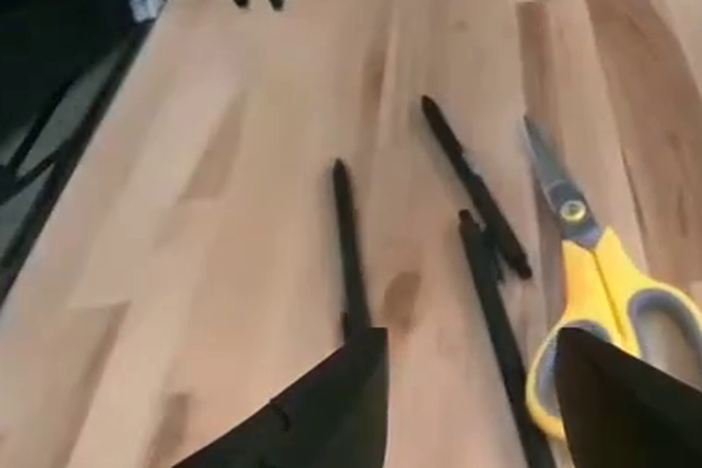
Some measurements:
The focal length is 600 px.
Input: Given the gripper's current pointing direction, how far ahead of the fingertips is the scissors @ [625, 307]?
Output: The scissors @ [625, 307]: 11.1 cm.
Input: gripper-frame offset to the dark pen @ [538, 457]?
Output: The move is 2.9 cm right, 8.5 cm down and 7.4 cm forward.
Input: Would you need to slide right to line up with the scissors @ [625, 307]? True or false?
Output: true
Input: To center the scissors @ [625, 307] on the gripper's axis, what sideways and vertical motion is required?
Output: The sideways and vertical offset from the gripper's axis to the scissors @ [625, 307] is 6.6 cm right and 4.6 cm down.
